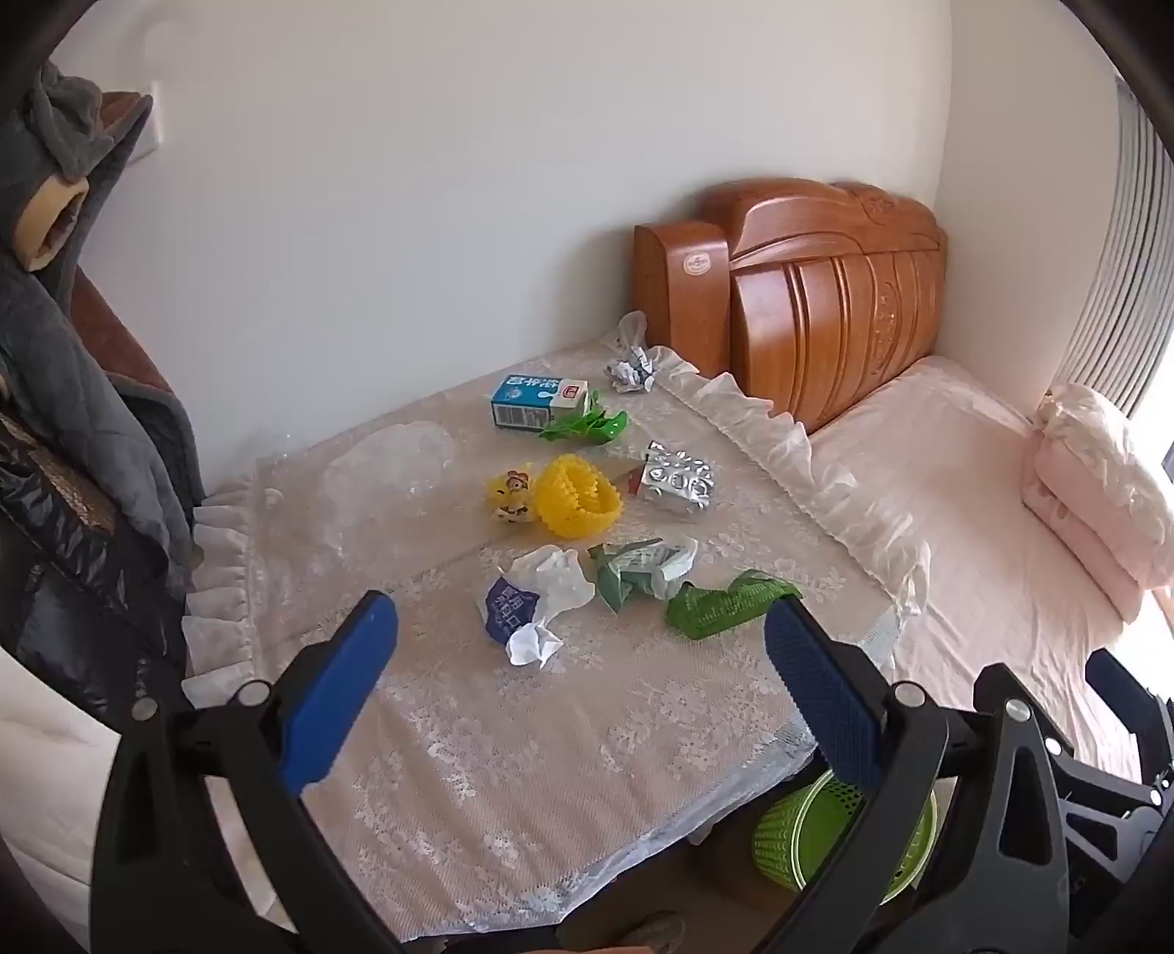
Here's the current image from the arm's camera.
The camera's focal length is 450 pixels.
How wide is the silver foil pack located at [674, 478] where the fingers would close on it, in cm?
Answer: 7.5 cm
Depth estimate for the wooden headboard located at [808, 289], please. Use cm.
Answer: 74.3 cm
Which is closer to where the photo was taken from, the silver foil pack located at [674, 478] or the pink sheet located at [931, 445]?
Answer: the silver foil pack
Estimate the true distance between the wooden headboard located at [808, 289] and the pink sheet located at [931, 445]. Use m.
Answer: 0.644 m
